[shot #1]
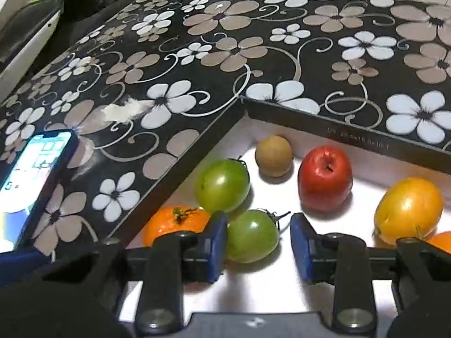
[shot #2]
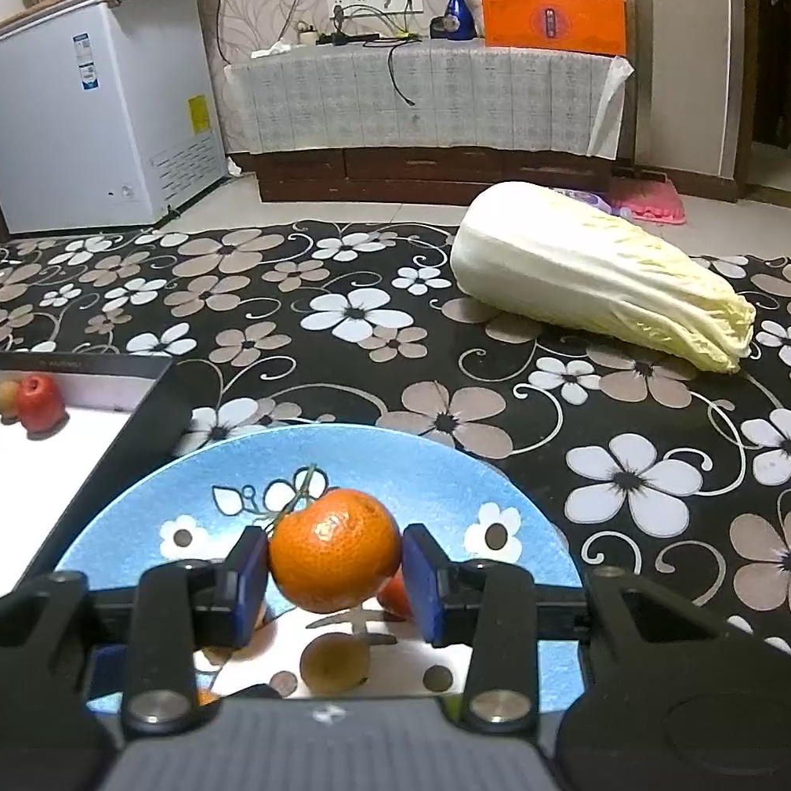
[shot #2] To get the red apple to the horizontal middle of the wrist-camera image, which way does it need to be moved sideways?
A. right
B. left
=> A. right
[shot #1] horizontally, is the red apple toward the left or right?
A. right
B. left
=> A. right
